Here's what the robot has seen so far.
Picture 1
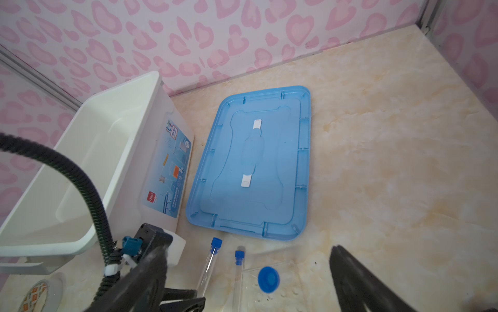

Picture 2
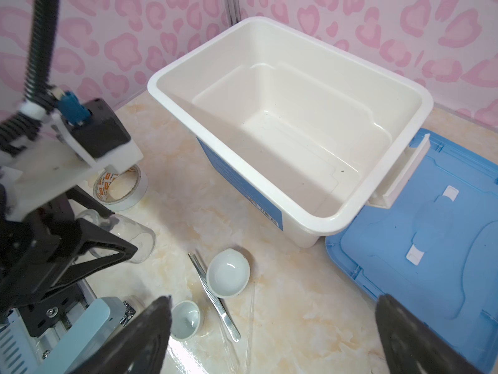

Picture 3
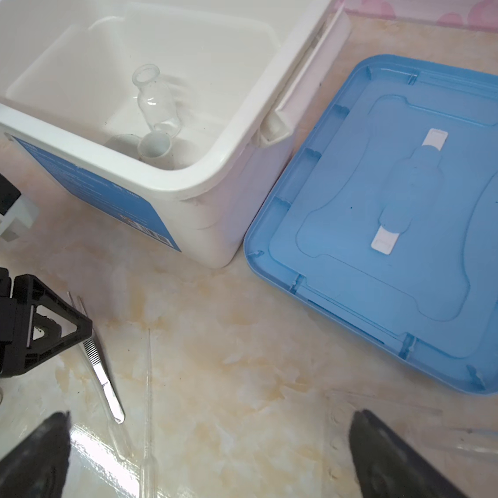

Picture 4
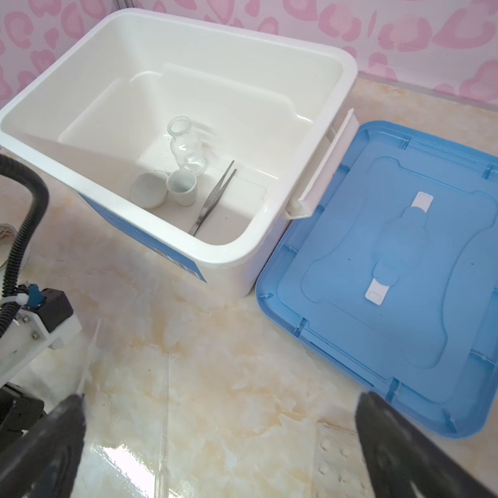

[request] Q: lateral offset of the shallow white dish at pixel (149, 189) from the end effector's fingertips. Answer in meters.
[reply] Estimate: 0.101 meters to the left.
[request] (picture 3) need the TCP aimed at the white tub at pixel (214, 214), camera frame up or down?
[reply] Up.
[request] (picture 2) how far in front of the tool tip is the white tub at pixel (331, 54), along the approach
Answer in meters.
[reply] Approx. 0.296 meters.
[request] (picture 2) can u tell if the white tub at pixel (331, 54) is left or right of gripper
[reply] Right!
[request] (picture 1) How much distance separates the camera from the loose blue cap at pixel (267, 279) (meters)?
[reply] Looks like 0.135 meters.
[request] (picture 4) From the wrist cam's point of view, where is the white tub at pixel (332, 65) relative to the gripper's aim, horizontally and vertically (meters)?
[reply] Shift it 0.110 meters to the right and 0.115 meters up.
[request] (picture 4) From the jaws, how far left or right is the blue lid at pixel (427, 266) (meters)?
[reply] 0.249 meters to the right, more or less.
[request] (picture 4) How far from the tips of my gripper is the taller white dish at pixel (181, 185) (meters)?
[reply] approx 0.353 meters
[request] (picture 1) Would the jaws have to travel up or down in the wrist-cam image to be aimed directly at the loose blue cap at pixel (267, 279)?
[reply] That's a move down.
